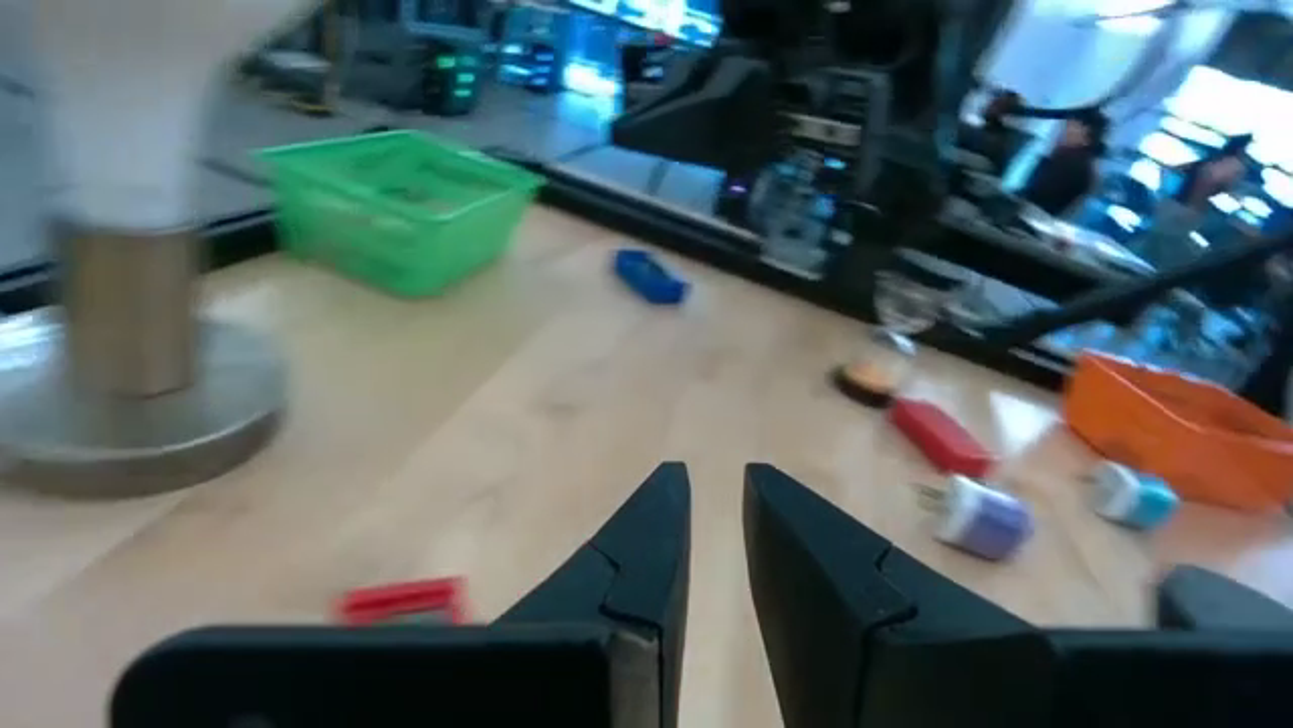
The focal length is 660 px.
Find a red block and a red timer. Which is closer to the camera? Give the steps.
Red block: pixel (936, 433), depth ≈ 39.4 cm
Red timer: pixel (415, 603), depth ≈ 19.1 cm
Depths: 19.1 < 39.4
Closer to the camera: red timer
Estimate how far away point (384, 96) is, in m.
3.64
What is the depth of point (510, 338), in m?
0.37
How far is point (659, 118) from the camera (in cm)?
31.4
